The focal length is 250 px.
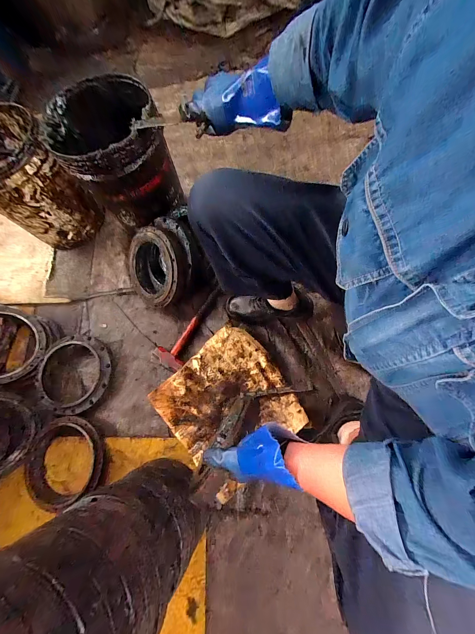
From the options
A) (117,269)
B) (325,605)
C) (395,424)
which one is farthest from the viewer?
(117,269)

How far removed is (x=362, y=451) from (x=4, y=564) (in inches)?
17.06

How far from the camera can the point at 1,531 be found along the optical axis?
0.670 m

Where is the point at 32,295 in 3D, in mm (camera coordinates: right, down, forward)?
(-724, -75, 866)

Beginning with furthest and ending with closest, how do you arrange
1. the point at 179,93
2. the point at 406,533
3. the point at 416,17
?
the point at 179,93, the point at 406,533, the point at 416,17

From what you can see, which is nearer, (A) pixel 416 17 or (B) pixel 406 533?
(A) pixel 416 17

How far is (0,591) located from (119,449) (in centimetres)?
49.5

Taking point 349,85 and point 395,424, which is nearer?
point 349,85

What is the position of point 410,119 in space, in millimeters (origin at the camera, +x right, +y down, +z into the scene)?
(127, -145, 180)

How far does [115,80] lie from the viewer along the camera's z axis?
2.014 ft

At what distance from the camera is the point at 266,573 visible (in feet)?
2.008

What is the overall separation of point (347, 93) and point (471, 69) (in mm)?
183

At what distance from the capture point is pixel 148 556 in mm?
398

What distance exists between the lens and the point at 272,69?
370mm

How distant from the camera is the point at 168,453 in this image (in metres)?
0.705

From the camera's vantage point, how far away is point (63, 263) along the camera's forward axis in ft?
2.968

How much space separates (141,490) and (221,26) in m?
1.522

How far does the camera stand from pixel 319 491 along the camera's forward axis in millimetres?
333

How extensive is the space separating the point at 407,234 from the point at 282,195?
0.742 ft

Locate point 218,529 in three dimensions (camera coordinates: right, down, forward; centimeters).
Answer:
(-4.9, 55.4, 63.9)

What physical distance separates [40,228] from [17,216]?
0.210 feet

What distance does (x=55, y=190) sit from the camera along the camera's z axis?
0.734 metres

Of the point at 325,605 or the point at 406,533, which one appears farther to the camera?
the point at 325,605
